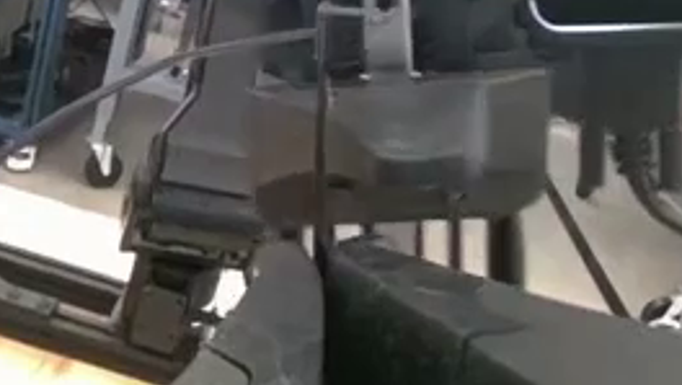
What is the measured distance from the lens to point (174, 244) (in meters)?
0.49

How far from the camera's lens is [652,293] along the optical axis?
10.046ft

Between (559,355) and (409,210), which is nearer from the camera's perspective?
(559,355)

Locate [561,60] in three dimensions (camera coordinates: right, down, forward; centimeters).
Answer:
(5.2, -3.2, 20.4)

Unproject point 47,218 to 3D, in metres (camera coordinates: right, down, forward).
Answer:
(-0.232, 0.021, 0.634)

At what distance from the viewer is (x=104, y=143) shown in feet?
8.16

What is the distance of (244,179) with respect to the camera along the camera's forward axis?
0.47 meters

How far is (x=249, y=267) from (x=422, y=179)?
0.35 meters

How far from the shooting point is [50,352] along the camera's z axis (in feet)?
1.65

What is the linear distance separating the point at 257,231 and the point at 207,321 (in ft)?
0.25

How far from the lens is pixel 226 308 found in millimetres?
535

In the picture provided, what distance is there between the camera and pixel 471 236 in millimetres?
205

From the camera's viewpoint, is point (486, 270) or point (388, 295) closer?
point (388, 295)

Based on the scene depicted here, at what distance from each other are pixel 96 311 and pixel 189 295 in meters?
0.08

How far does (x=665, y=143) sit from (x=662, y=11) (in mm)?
35

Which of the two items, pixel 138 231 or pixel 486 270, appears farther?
pixel 138 231

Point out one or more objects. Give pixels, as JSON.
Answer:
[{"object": "thin black ziptie", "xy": [319, 99]}]

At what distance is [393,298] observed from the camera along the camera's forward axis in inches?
3.09
